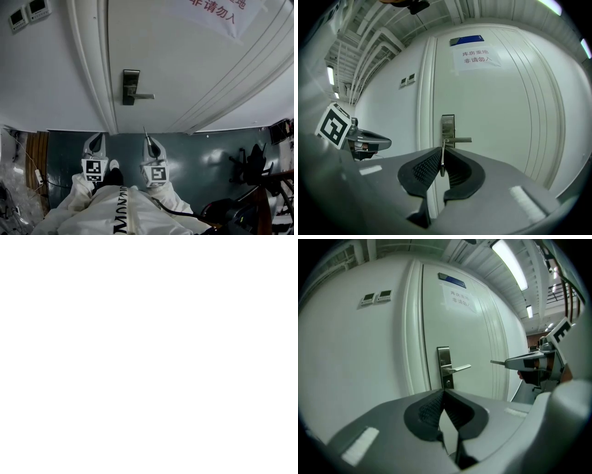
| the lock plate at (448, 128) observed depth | 35.2 centimeters |
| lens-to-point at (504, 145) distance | 25.7 centimeters |
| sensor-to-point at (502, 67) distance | 28.5 centimeters |
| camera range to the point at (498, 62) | 29.5 centimeters |
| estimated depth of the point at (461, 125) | 34.0 centimeters |
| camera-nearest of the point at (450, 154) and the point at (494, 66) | the point at (450, 154) |
